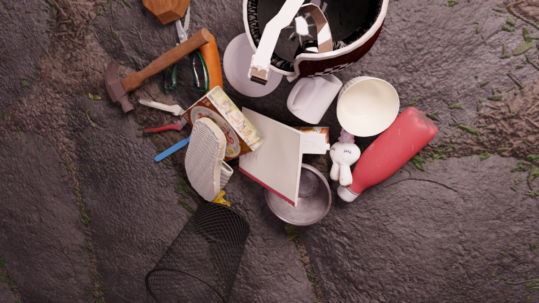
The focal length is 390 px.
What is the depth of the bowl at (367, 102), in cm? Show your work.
Edges: (336, 106), (399, 106)
True size ≈ 11.9 cm
Size in the image = 399 - 336 = 63 px
Distance = focal length · true size / size in the image = 390 · 11.9 / 63 = 73.7 cm
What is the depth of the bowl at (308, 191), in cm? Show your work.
Edges: (275, 215), (326, 179)
True size ≈ 13.7 cm
Size in the image = √((326 - 275)² + (215 - 179)²) = 62 px
Distance = focal length · true size / size in the image = 390 · 13.7 / 62 = 86.2 cm
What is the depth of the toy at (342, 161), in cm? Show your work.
Edges: (350, 133), (335, 181)
True size ≈ 10.4 cm
Size in the image = √((350 - 335)² + (181 - 133)²) = 50 px
Distance = focal length · true size / size in the image = 390 · 10.4 / 50 = 81.1 cm
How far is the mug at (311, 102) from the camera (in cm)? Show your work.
Edges: (332, 74), (303, 120)
True size ≈ 10.6 cm
Size in the image = √((332 - 303)² + (120 - 74)²) = 54 px
Distance = focal length · true size / size in the image = 390 · 10.6 / 54 = 76.6 cm
